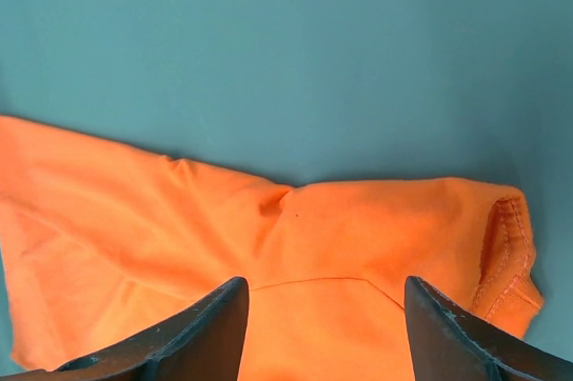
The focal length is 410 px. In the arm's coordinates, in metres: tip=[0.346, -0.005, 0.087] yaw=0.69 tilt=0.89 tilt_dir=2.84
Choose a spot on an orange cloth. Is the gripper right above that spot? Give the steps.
Orange cloth: at (315, 237)
Where the gripper would land: (394, 256)
Error right in the image ≈ -0.047 m
Error up in the image ≈ 0.004 m
Image right, in the arm's axes = (cos(yaw), sin(yaw)) = (cos(0.69), sin(0.69)) = (0.771, 0.637)
Image up, in the arm's axes = (-sin(yaw), cos(yaw)) = (-0.637, 0.771)
Move = error right × image right + error up × image up = -0.047 × (0.771, 0.637) + 0.004 × (-0.637, 0.771) = (-0.039, -0.027) m
Goal = tip + move = (0.346, -0.005) + (-0.039, -0.027) = (0.307, -0.032) m
Distance to move = √((-0.039)² + (-0.027)²) = 0.047 m
Lined up (within 0.02 m)? 0.047 ≥ 0.02, so no
